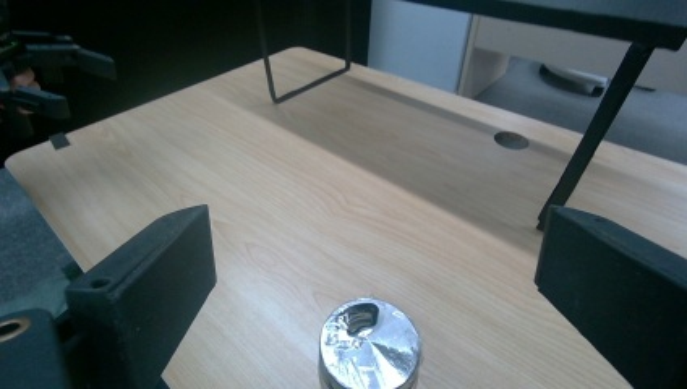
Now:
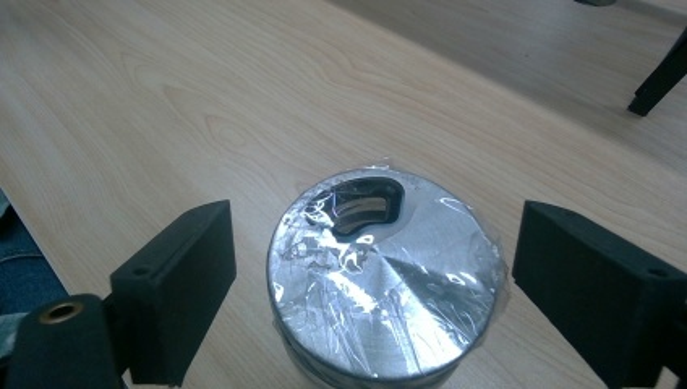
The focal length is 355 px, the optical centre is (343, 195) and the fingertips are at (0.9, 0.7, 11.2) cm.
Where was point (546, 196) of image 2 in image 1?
[482, 295]
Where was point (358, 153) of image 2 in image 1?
[354, 268]
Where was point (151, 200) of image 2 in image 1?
[213, 308]
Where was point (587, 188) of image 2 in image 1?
[511, 287]
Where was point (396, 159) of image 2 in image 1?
[380, 272]
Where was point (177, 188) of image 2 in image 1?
[230, 298]
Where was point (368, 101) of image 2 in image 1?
[359, 228]
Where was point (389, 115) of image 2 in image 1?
[374, 239]
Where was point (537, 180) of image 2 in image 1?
[476, 284]
